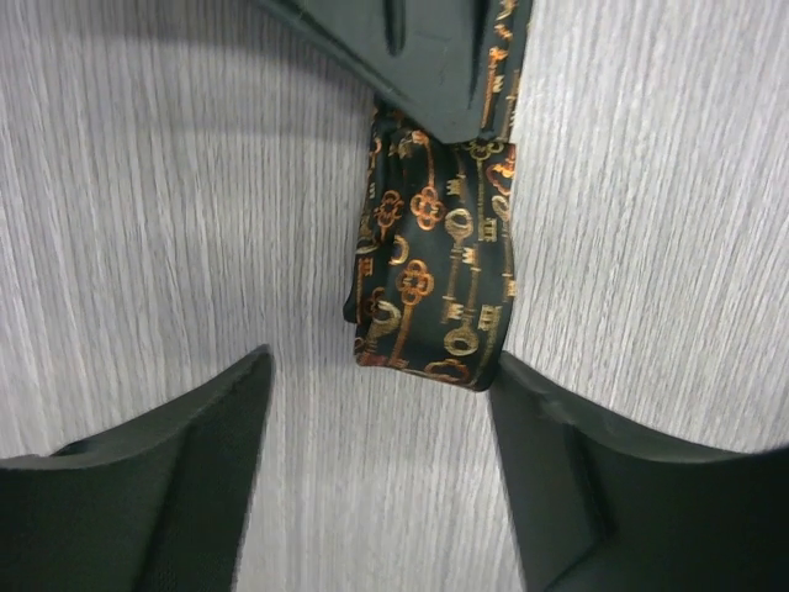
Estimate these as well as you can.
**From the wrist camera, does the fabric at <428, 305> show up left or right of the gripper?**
Right

